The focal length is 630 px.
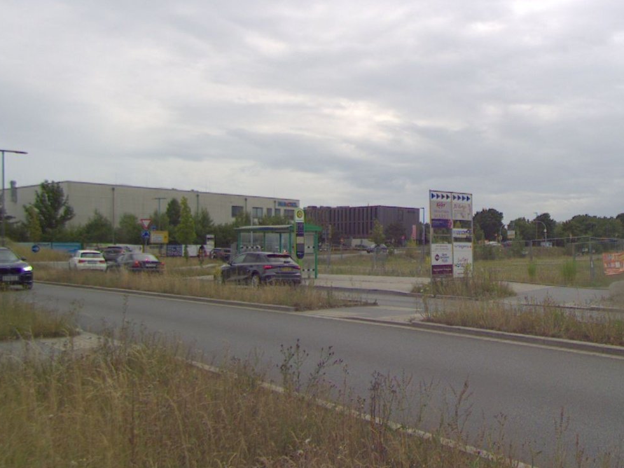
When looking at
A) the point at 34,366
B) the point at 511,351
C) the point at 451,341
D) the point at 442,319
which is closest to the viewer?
the point at 34,366

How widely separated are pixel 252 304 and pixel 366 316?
13.4 feet

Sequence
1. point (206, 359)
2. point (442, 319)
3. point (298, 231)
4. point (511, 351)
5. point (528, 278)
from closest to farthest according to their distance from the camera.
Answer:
point (206, 359), point (511, 351), point (442, 319), point (528, 278), point (298, 231)

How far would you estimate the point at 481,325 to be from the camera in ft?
33.7

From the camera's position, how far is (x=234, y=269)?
20.5 meters

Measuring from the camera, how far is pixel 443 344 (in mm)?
9304

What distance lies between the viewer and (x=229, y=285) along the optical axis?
1942 centimetres

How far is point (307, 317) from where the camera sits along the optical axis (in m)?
12.9

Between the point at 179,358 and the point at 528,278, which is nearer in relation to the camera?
the point at 179,358

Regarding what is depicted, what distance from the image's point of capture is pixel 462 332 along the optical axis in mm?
10227

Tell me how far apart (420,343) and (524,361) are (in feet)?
6.18

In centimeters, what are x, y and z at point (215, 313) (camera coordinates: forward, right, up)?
(1430, -208, -170)

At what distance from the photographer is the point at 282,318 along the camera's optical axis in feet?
41.9

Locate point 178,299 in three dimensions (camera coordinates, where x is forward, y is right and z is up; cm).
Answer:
(1794, -357, -173)

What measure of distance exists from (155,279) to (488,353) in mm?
15801

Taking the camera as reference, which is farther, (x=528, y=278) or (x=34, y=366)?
(x=528, y=278)

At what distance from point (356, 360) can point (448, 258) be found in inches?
544

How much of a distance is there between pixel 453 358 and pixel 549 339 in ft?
6.32

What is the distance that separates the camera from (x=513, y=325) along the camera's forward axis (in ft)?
33.3

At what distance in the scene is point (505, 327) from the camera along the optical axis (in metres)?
10.1

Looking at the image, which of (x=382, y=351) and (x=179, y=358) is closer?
(x=179, y=358)

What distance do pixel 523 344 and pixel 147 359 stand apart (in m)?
5.18

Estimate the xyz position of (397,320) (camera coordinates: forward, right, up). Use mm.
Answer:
(11792, 1646, -1580)
